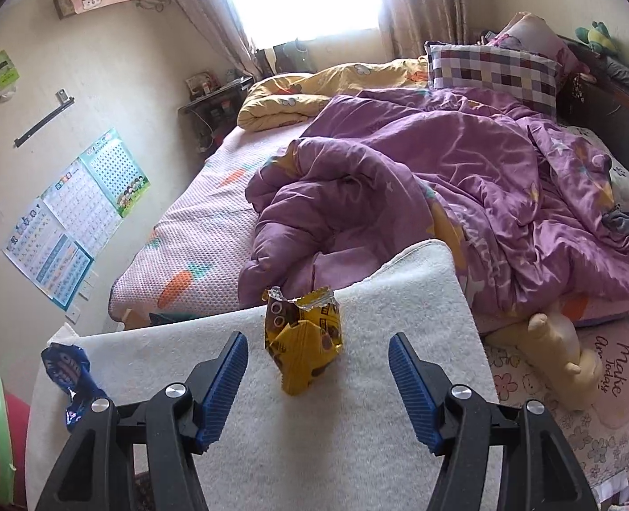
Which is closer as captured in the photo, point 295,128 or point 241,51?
point 295,128

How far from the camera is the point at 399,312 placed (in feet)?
0.52

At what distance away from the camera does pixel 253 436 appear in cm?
13.0

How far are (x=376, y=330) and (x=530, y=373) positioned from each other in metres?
0.53

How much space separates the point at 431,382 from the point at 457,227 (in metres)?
0.45

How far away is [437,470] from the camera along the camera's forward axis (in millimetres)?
92

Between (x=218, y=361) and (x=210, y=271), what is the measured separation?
2.305ft

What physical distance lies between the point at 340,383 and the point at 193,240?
0.85 metres

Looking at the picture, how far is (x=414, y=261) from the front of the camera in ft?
0.62

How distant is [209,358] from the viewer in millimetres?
174

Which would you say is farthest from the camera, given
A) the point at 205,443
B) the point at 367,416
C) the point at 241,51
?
the point at 241,51

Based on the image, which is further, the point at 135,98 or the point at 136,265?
the point at 135,98

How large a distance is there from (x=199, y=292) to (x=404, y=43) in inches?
92.87

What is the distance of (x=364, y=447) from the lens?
11.2 centimetres

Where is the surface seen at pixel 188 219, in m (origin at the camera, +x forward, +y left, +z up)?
(0.974, 0.483, 0.144)

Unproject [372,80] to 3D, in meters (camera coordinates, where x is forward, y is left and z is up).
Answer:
(1.219, -0.300, 0.933)

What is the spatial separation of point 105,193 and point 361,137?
162.9cm

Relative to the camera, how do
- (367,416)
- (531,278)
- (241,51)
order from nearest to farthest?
(367,416)
(531,278)
(241,51)

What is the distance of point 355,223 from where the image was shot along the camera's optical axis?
54.3 cm

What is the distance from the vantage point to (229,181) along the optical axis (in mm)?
1096

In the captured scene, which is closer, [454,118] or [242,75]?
[454,118]

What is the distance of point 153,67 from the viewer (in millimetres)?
1653

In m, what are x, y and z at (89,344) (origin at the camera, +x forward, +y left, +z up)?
(0.217, 0.252, -0.095)
